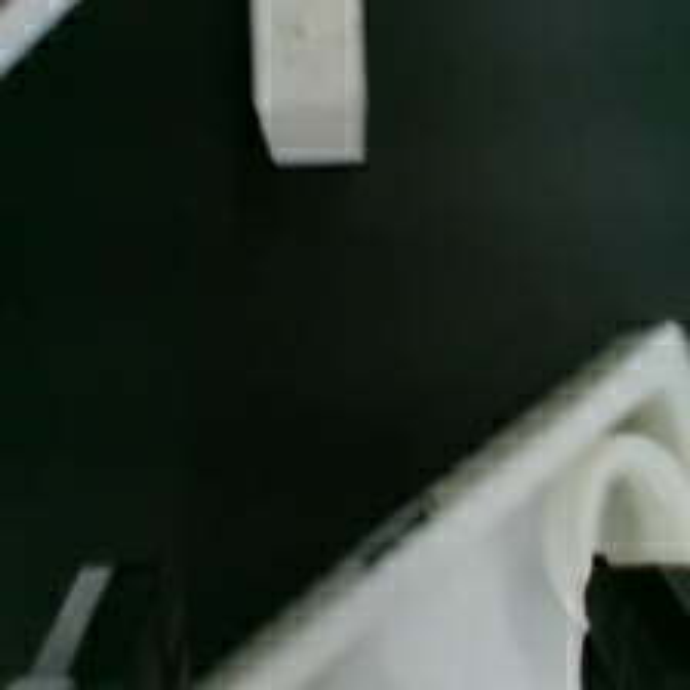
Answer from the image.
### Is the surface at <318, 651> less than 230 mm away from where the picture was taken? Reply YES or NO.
YES

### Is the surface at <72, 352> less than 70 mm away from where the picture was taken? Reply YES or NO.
NO

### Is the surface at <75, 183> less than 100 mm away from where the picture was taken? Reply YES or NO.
NO

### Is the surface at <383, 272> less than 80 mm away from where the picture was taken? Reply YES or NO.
NO

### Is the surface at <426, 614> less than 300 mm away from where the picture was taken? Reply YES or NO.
YES

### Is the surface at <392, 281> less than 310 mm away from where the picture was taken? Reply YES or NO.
YES

